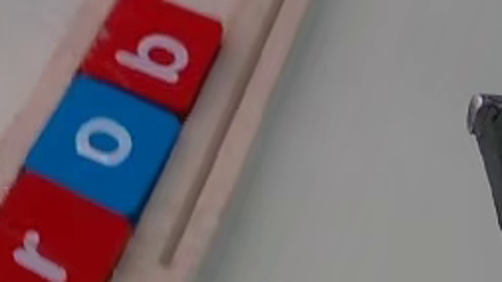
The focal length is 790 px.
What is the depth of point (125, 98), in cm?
21.3
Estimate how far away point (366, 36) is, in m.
0.234
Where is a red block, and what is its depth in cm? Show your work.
Position in the image: (155, 48)
Edges: (106, 26), (207, 72)
Apparent size = sqrt((207 - 106)^2 + (72 - 26)^2) = 111 px
Physical size ≈ 3.2 cm
Distance from the camera = focal length * physical size / apparent size = 790 * 3.2 / 111 = 22.8 cm
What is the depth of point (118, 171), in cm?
20.2
